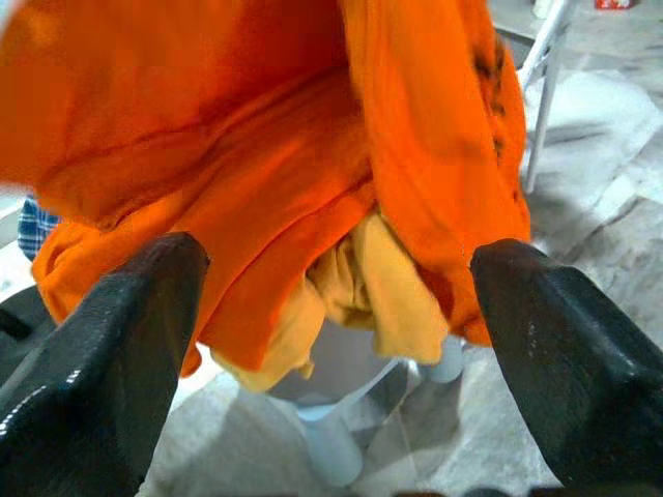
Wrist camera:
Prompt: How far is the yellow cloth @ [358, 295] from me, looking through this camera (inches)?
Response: 9.5 in

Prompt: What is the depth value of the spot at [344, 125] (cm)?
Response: 24.4 cm

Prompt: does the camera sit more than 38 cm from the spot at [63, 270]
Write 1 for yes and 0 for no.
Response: 0

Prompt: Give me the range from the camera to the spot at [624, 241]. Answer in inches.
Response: 36.8 in

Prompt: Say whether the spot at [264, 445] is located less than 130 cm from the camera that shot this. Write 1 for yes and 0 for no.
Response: 1

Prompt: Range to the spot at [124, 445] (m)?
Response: 0.063 m

